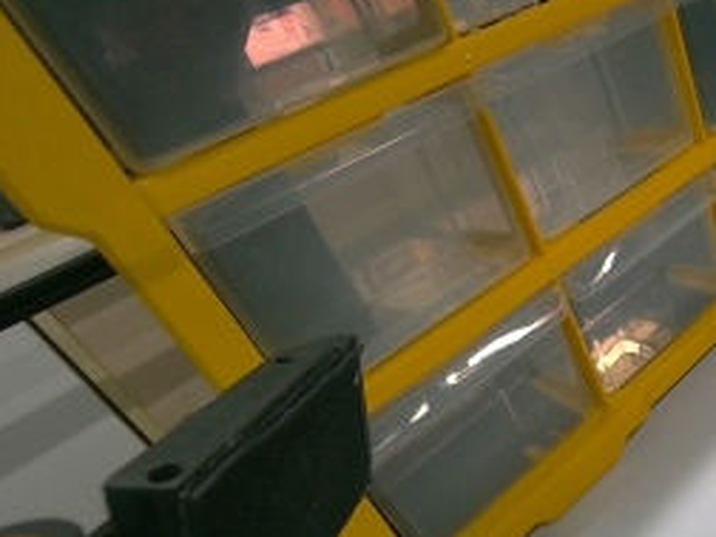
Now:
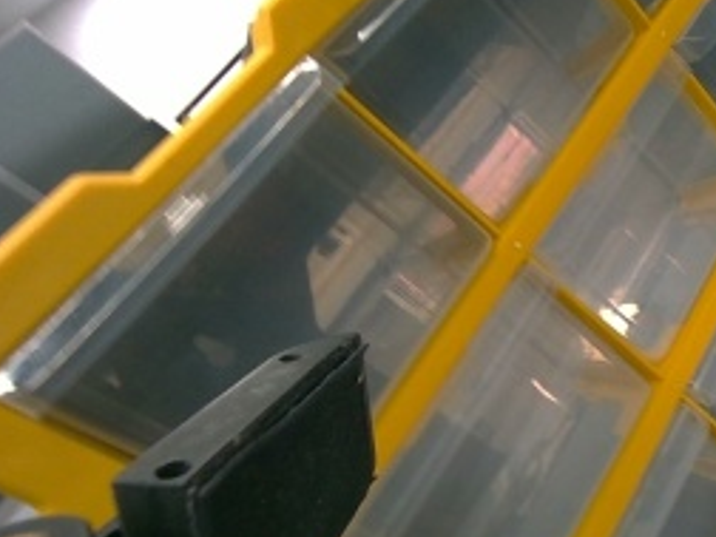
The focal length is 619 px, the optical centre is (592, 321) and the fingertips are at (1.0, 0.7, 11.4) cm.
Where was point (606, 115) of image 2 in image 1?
out of view
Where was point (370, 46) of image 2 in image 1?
out of view
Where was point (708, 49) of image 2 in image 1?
out of view
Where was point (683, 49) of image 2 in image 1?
out of view
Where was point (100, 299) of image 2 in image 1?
out of view
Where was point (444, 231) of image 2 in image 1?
[404, 26]
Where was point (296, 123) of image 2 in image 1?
out of view
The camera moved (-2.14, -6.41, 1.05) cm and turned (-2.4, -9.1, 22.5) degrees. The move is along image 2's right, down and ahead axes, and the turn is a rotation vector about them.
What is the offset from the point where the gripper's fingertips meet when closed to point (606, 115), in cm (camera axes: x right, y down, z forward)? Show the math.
Same point in image 1: out of view, so can't triangulate
Estimated depth ≈ 25.4 cm
Right of the camera = (x − centre x) × depth / focal length = (606 − 592) × 25.4 / 619 = 0.6 cm
Down from the camera = (y − centre y) × depth / focal length = (115 − 321) × 25.4 / 619 = -8.5 cm
Offset = (right, down, depth) − fingertips = (0.6, -8.5, 25.4) − (1.0, 0.7, 11.4) = (-0.4, -9.2, 14.0) cm
If I closed now, would that point be between the fingertips? no
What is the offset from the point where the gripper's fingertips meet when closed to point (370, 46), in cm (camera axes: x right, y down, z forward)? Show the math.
Same point in image 1: out of view, so can't triangulate
Estimated depth ≈ 19.3 cm
Right of the camera = (x − centre x) × depth / focal length = (370 − 592) × 19.3 / 619 = -6.9 cm
Down from the camera = (y − centre y) × depth / focal length = (46 − 321) × 19.3 / 619 = -8.6 cm
Offset = (right, down, depth) − fingertips = (-6.9, -8.6, 19.3) − (1.0, 0.7, 11.4) = (-7.9, -9.3, 7.9) cm
If I closed now, would that point be between the fingertips? no
